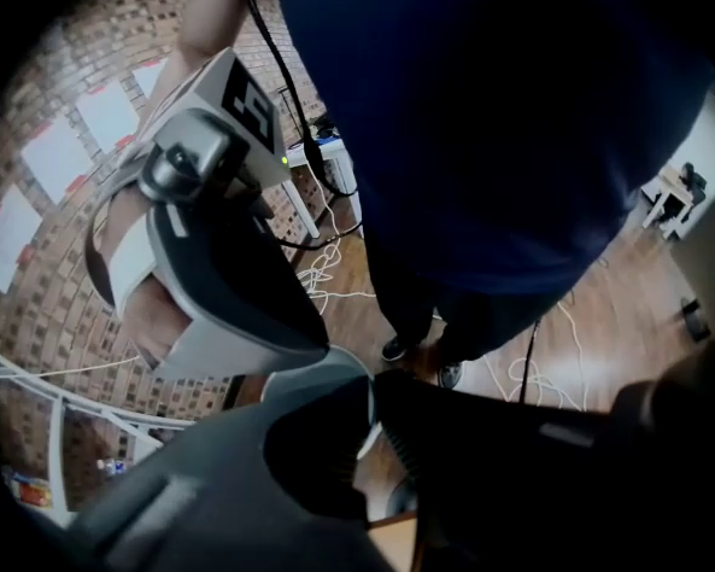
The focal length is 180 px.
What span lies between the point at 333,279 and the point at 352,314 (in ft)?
1.011

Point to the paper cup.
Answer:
(315, 369)

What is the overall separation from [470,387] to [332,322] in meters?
0.831

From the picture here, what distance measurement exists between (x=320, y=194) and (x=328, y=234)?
1.266ft

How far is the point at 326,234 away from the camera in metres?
1.495

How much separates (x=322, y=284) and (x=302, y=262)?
303mm

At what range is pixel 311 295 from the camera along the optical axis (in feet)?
4.004

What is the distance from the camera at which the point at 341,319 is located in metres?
1.077

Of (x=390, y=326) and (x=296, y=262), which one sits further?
(x=296, y=262)

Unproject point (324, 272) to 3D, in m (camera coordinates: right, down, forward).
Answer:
(-0.236, -0.101, 1.301)

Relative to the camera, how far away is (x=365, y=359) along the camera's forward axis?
0.923 metres

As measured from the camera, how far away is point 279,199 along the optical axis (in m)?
1.116

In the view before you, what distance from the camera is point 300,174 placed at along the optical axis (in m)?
1.233

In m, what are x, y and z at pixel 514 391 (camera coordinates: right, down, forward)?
(0.757, 0.513, 0.629)

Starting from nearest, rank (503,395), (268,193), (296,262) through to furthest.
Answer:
(503,395)
(268,193)
(296,262)

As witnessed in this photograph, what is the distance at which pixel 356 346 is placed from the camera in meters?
0.969

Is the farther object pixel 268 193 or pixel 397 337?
pixel 268 193

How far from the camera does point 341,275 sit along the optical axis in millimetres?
1250
